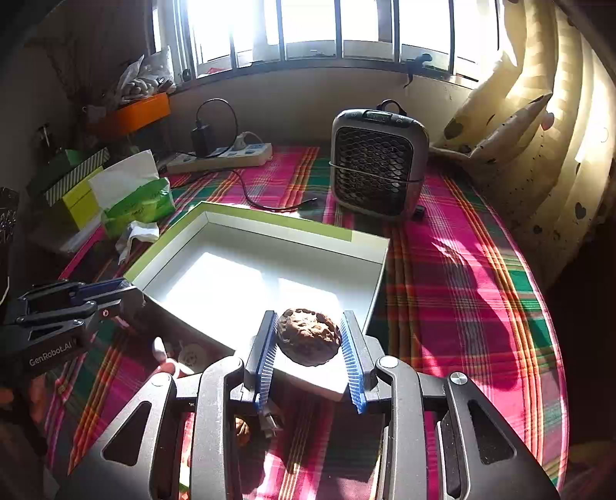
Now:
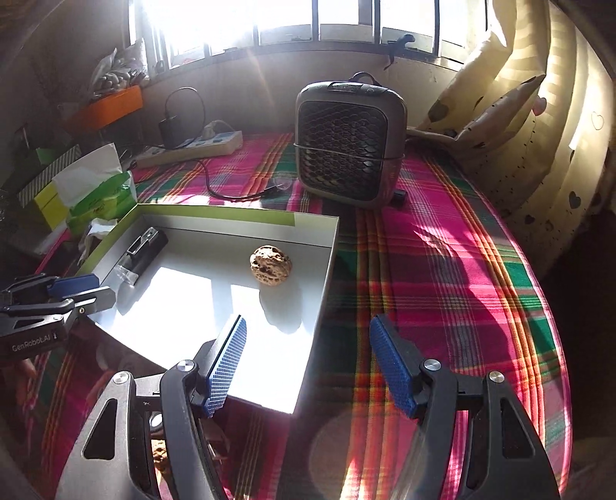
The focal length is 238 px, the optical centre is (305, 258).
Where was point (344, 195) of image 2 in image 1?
[373, 210]
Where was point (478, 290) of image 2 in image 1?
[485, 294]
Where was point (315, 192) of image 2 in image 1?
[347, 206]
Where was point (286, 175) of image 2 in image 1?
[319, 189]
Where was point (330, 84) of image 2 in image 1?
[364, 112]
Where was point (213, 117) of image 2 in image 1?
[243, 128]
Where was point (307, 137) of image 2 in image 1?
[343, 159]
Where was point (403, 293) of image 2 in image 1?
[423, 294]
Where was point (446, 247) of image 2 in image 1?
[459, 256]
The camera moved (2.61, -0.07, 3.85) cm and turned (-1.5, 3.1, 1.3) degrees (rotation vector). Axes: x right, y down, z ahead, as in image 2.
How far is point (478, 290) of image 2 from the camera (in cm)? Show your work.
Same point in image 1: (485, 294)
Lens distortion: too large to triangulate
Estimated depth ≈ 17.4 cm
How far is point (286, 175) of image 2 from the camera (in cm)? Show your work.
Same point in image 1: (319, 189)
Lens distortion: small
Without the rotation = (319, 189) rotated by (1.5, -3.1, -1.3) degrees = (305, 182)
Shift in x = 305 - 286 = 19 px
Pixels from centre = 305 - 305 = 0 px
Depth = (focal length * move right - pixels from centre * move ahead) / shift = (238 * 2.61 - 0 * 3.85) / 19 = (621.18 - 0) / 19 = 621.18 / 19 = 32.7 cm
